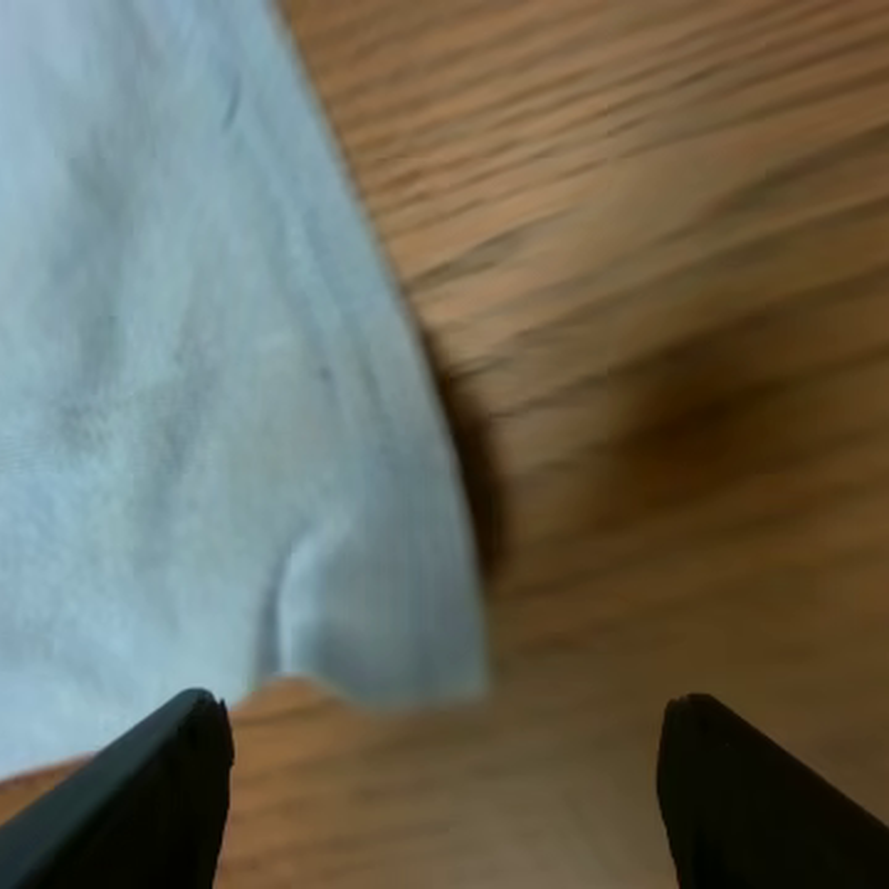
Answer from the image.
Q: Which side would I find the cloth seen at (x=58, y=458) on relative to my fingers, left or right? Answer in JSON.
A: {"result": "left"}
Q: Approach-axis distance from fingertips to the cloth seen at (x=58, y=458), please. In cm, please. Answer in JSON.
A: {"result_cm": 10.0}
